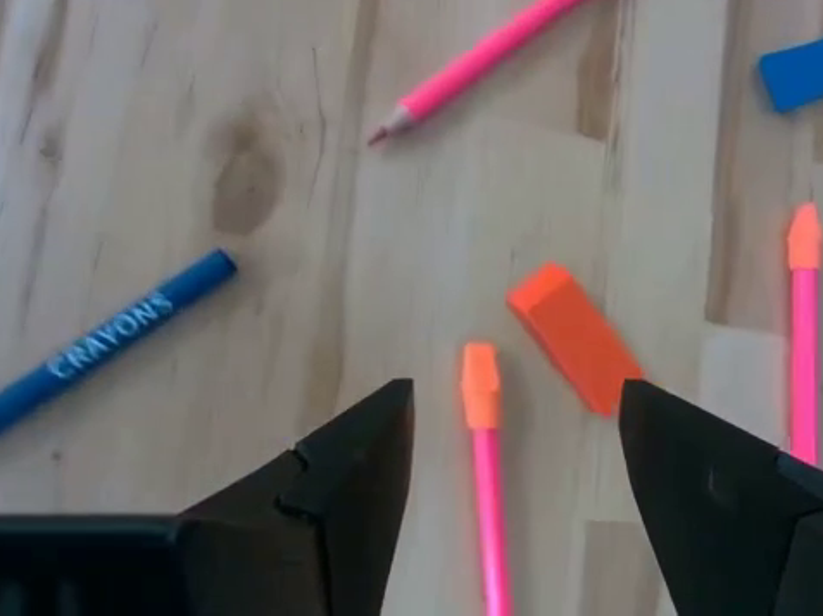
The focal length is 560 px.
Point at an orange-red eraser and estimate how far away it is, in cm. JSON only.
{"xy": [578, 337], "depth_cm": 17.8}
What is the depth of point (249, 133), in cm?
16.1
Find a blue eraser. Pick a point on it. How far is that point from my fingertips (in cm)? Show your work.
Where the fingertips would meet: pixel (528, 408), depth ≈ 11.0 cm
Blue eraser: pixel (810, 73), depth ≈ 21.1 cm
Forward = object depth - fingertip depth = 21.1 - 11.0 = 10.1 cm
Right of the fingertips ≈ 11.7 cm
Down from the fingertips ≈ -11.0 cm
Total distance = √(forward² + right² + down²) = √(10.1² + 11.7² + (-11.0)²) = 19.0 cm
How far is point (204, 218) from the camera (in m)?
0.156
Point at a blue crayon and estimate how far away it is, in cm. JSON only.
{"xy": [85, 356], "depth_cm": 14.1}
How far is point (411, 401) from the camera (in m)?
0.097
